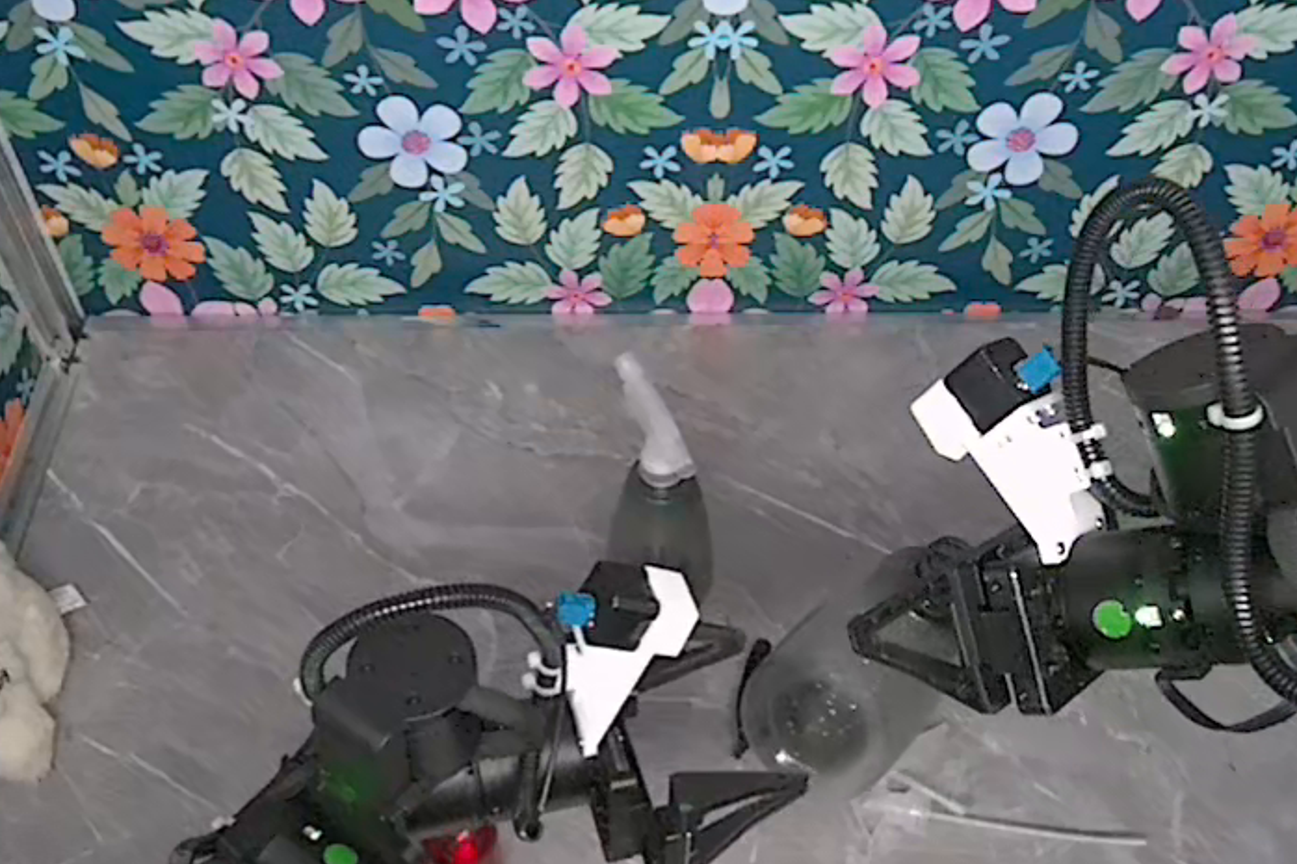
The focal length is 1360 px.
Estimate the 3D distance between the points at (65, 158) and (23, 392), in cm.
23.0
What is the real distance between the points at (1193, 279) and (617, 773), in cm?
84.9
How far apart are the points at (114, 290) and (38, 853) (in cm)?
53.6
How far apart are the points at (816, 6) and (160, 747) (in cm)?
72.9
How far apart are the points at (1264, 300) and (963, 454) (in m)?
0.815
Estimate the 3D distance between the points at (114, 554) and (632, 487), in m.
0.437
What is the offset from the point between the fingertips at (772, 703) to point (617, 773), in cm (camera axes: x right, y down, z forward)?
-7.8, 1.9, -7.3
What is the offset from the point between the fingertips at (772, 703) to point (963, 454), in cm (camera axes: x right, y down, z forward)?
7.0, -12.9, -12.2
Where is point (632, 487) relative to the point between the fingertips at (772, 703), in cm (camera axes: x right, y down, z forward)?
-7.3, -10.4, 25.1
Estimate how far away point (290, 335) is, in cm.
124.0
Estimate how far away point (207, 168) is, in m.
1.134
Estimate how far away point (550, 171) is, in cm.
114.8
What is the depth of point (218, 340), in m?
1.226
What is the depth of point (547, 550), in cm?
108.5
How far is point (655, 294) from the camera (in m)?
1.253
